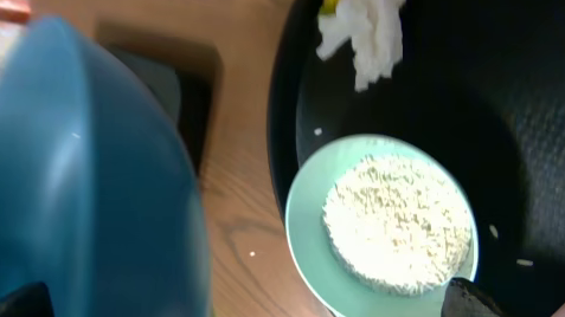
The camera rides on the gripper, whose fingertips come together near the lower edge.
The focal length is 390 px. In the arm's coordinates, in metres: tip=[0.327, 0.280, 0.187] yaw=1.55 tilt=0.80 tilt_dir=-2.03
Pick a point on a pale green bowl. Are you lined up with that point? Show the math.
Pale green bowl: pixel (384, 314)
Going straight down, the gripper lands at: (457, 206)
Error right in the picture ≈ -0.033 m
Error up in the picture ≈ -0.072 m
Picture right, in the arm's axes = (cos(yaw), sin(yaw)) = (cos(1.55), sin(1.55)) = (0.021, 1.000)
Picture up, in the arm's axes = (-sin(yaw), cos(yaw)) = (-1.000, 0.021)
Move = error right × picture right + error up × picture up = -0.033 × (0.021, 1.000) + (-0.072) × (-1.000, 0.021) = (0.071, -0.035) m
New position = tip + move = (0.327, 0.280) + (0.071, -0.035) = (0.398, 0.245) m
Length of the move = √(0.071² + (-0.035)²) = 0.079 m
Lined up (within 0.02 m)? 0.079 ≥ 0.02, so no
